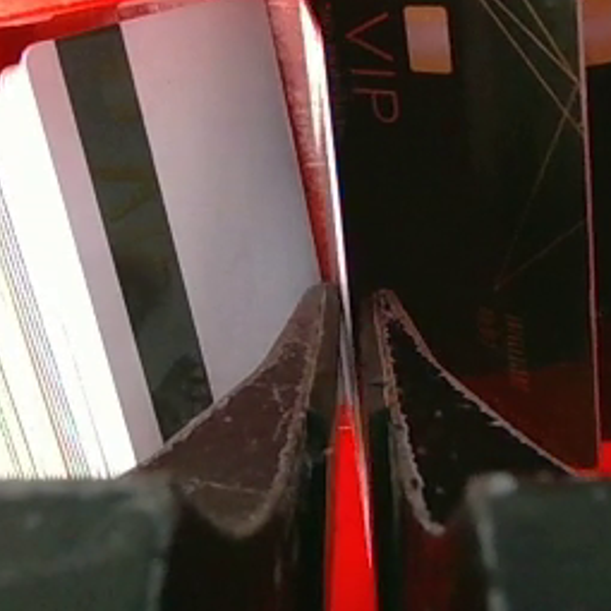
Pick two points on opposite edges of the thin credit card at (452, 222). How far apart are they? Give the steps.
True size: about 3.6 cm
Edge pixels: (343, 227), (587, 217)
Size in pixels = sqrt((587 - 343)^2 + (227 - 217)^2) = 244 px
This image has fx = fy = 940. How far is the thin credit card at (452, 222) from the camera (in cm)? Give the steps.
Depth = focal length * true size / size in pixels = 940 * 3.6 / 244 = 13.9 cm
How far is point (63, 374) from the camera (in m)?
0.147
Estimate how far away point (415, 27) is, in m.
0.133
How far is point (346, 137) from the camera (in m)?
0.140
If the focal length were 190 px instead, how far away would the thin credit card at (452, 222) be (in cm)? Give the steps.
Depth = focal length * true size / size in pixels = 190 * 3.6 / 244 = 2.8 cm
